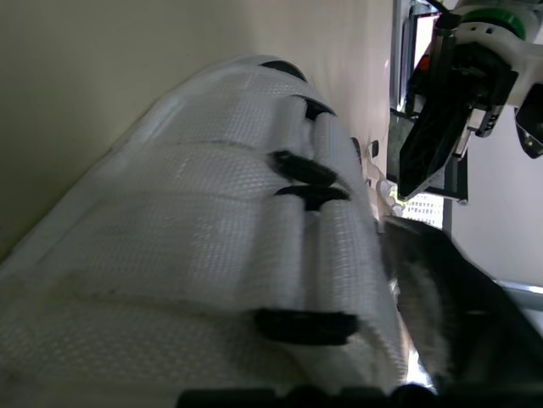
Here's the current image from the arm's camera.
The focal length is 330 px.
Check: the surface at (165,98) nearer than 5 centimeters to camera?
no
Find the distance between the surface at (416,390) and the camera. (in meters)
It's roughly 0.056 meters from the lens.
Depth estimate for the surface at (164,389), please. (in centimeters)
It's about 7.3 centimeters away.
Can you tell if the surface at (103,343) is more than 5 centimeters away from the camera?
yes
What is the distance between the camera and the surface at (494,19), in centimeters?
I'd estimate 21.4 centimeters.
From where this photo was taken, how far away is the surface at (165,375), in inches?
2.9 inches, roughly.
